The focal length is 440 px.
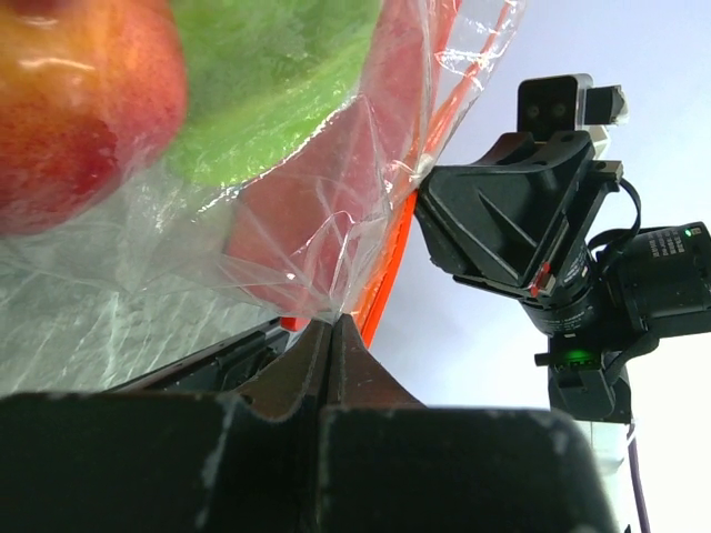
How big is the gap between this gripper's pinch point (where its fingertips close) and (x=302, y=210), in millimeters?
40

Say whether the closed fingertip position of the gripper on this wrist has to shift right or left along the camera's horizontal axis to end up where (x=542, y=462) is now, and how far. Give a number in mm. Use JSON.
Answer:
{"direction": "right", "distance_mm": 19}

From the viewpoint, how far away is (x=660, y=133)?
69.4cm

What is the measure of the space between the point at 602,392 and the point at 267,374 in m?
0.299

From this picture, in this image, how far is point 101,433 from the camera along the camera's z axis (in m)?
0.031

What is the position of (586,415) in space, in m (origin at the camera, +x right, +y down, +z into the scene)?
(0.175, 0.110, 0.324)

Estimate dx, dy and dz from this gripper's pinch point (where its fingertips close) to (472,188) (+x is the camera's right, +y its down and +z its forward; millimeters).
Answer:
(62, -56, 58)

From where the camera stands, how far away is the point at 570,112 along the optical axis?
27.5 cm

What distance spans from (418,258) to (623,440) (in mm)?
468

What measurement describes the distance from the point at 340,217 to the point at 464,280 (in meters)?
0.131

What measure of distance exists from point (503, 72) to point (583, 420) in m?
0.602

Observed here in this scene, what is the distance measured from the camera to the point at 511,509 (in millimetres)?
28

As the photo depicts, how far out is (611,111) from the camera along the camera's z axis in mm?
267

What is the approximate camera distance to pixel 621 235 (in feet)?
0.929

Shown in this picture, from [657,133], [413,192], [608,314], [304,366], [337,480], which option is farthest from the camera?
[657,133]

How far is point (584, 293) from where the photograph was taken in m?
0.283

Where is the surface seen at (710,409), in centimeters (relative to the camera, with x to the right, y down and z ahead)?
(56.9, 22.3, 68.7)

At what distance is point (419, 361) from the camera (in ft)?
2.609

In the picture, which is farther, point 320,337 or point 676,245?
point 676,245

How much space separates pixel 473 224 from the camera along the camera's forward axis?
211 mm

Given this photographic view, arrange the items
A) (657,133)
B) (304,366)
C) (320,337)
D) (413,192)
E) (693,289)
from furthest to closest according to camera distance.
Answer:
(657,133), (693,289), (413,192), (320,337), (304,366)

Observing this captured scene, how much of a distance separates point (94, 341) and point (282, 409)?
21.5 cm

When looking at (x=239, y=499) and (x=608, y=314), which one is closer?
(x=239, y=499)

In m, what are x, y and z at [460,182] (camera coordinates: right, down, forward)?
(0.049, -0.040, 0.201)

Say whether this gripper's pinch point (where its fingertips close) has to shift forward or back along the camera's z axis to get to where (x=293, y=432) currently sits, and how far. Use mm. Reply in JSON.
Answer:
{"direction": "back", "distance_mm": 103}

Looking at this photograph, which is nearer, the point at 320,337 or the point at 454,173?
the point at 320,337

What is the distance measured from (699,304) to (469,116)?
0.559 metres
